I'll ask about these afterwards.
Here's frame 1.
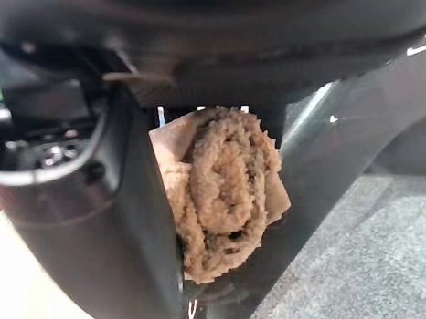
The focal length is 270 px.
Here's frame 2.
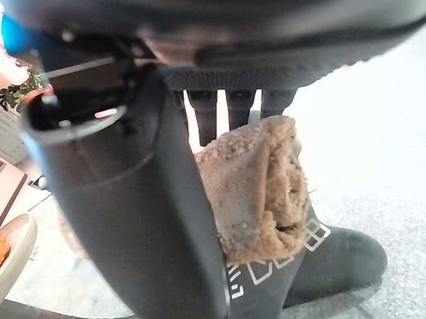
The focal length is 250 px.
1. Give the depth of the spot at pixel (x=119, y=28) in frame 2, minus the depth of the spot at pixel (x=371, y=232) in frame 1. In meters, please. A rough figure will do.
-0.41 m.
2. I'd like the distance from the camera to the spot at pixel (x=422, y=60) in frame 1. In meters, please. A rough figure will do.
Approximately 0.15 m.
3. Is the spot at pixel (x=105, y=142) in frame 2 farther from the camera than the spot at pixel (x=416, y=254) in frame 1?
No.
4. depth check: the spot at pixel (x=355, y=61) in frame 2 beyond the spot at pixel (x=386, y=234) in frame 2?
No.
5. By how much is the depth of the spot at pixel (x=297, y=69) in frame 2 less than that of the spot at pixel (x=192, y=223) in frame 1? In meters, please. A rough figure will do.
0.02 m.
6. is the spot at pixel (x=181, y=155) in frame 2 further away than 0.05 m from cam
Yes.
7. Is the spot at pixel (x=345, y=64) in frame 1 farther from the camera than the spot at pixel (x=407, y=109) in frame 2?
No.
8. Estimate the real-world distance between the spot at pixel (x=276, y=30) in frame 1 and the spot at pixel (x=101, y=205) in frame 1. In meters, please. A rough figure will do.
Approximately 0.05 m.
